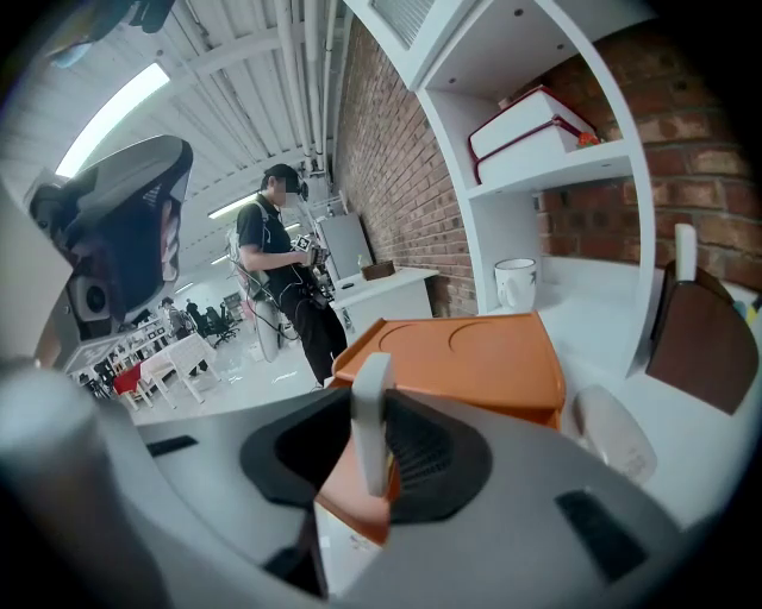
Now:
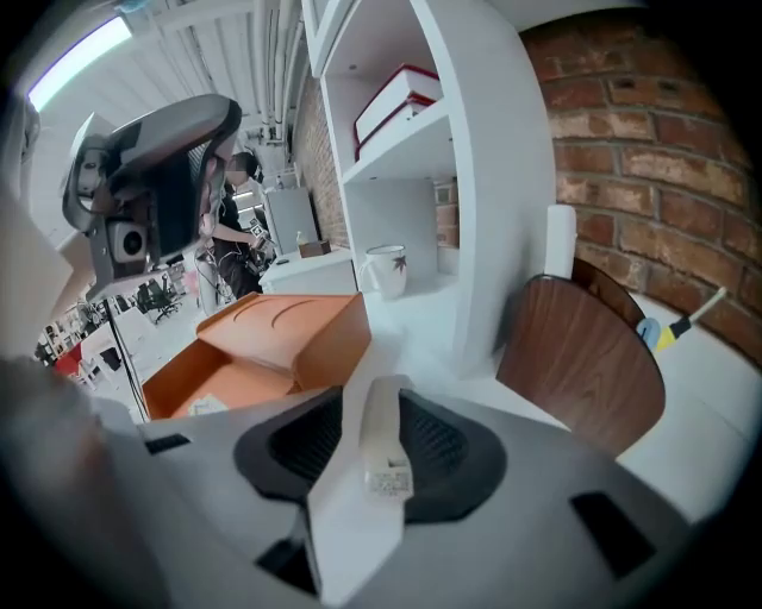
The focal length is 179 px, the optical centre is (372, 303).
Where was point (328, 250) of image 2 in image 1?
[392, 270]
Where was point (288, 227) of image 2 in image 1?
[343, 252]
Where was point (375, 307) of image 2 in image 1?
hidden
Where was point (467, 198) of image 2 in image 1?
[648, 226]
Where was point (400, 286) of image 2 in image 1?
[531, 300]
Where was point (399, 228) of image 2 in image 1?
[514, 242]
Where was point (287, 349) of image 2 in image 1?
[520, 377]
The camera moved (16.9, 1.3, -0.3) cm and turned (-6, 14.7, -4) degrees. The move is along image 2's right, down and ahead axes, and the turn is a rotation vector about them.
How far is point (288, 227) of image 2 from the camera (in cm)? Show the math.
Same point in image 1: (343, 252)
Lens distortion: too large to triangulate
Depth ≈ 202.3 cm
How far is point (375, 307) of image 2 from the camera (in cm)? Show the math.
Same point in image 1: hidden, so can't triangulate
Depth ≈ 34.5 cm
